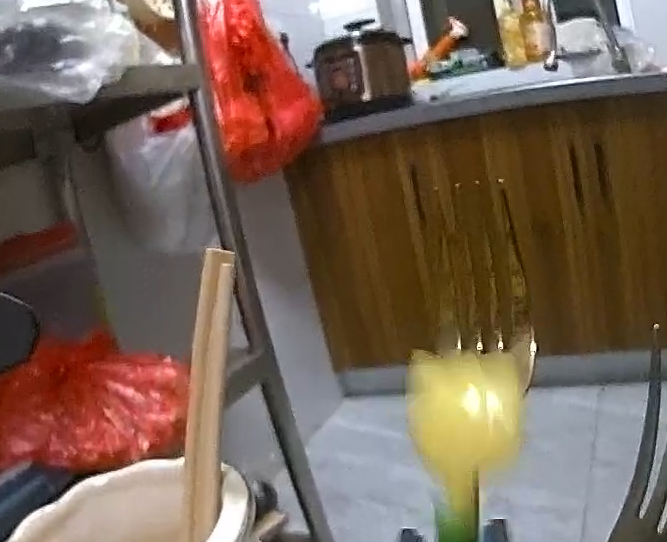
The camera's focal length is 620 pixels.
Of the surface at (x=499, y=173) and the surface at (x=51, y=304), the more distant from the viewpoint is the surface at (x=499, y=173).
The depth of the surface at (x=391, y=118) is 1.53 meters.
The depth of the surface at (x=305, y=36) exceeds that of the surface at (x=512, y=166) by 0.45 meters.
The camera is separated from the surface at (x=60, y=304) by 0.85 meters.
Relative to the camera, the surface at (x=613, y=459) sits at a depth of 1.15 meters.
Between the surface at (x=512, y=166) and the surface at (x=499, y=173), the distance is 0.04 meters.
